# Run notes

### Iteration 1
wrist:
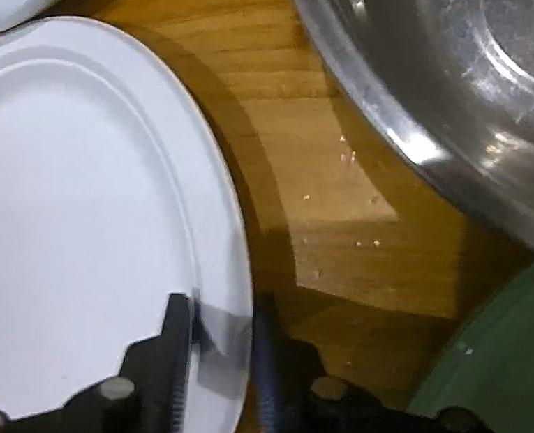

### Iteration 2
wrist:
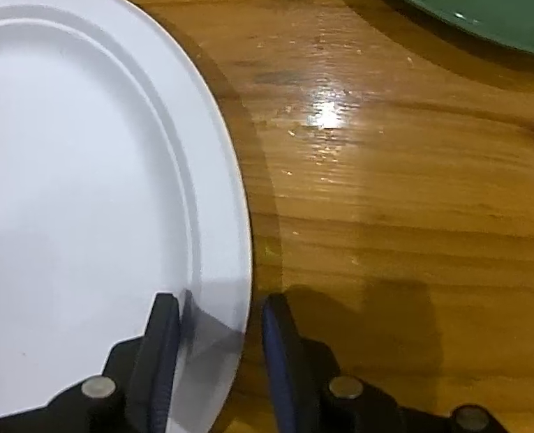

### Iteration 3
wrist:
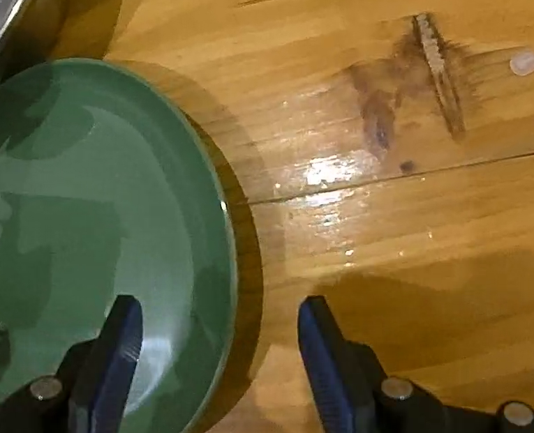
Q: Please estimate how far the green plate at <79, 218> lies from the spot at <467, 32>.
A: Straight line: 6.6 in.
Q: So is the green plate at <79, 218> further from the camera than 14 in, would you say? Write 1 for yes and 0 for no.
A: 0
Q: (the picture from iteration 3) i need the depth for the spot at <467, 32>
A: 5.3 in or so.
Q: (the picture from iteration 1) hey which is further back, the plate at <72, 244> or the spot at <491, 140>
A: The plate at <72, 244> is further.
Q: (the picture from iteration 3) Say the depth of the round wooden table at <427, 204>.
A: It's roughly 5.3 in from the lens.
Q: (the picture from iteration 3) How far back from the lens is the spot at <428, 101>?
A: It's 5.4 in away.
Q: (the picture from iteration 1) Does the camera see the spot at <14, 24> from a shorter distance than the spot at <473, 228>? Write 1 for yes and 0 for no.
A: 0
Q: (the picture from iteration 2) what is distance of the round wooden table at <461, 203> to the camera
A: It's roughly 5.2 in from the lens.
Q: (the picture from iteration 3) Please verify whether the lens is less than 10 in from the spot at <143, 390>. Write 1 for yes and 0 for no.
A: 1
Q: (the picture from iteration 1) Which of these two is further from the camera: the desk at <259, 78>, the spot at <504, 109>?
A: Probably the desk at <259, 78>.
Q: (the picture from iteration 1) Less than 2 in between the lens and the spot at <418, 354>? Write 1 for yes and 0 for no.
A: 0
